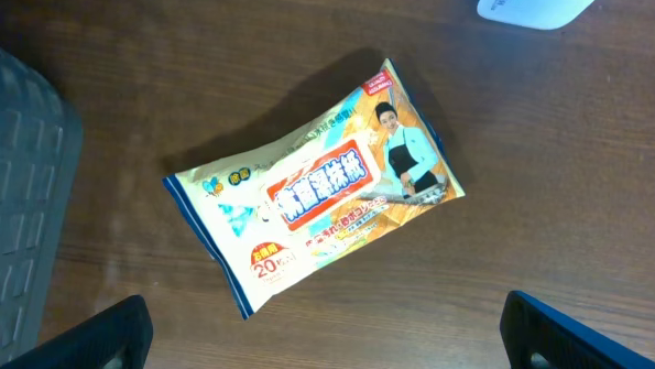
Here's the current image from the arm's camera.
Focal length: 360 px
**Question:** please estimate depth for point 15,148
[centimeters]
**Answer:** 23.4 centimeters.

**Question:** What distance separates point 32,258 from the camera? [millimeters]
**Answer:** 277 millimeters.

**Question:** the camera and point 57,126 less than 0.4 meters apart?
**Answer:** Yes.

